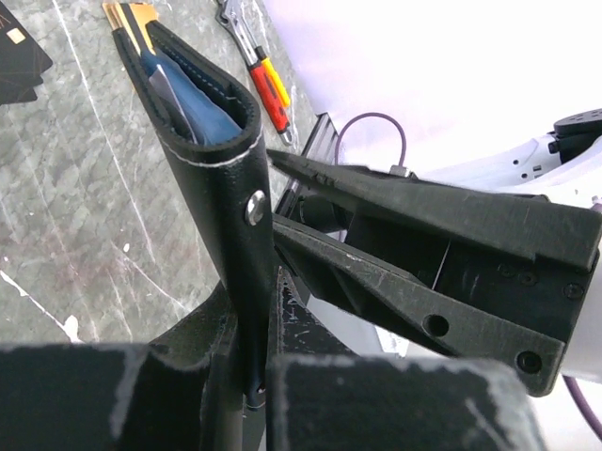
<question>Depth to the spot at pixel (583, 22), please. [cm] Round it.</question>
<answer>63 centimetres</answer>
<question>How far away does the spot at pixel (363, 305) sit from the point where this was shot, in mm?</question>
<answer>169 millimetres</answer>
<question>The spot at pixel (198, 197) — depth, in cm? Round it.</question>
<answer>7 centimetres</answer>
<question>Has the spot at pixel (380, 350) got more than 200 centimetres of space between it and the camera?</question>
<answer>no</answer>
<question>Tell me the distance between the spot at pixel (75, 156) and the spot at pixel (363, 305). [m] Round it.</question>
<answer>0.27 metres</answer>
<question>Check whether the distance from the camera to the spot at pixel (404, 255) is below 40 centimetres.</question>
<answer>yes</answer>
